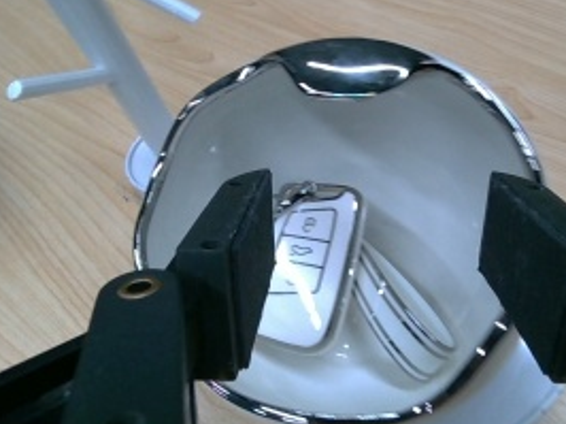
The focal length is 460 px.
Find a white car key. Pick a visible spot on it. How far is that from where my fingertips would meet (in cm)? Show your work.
Where the fingertips would meet: at (378, 218), depth ≈ 11.2 cm
White car key: at (318, 220), depth ≈ 18.4 cm
Forward = object depth - fingertip depth = 18.4 - 11.2 = 7.2 cm
Right of the fingertips ≈ -1.8 cm
Down from the fingertips ≈ 0.5 cm
Straight-line distance = √(forward² + right² + down²) = √(7.2² + (-1.8)² + 0.5²) = 7.4 cm
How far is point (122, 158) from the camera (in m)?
0.292
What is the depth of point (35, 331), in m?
0.235
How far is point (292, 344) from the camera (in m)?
0.166
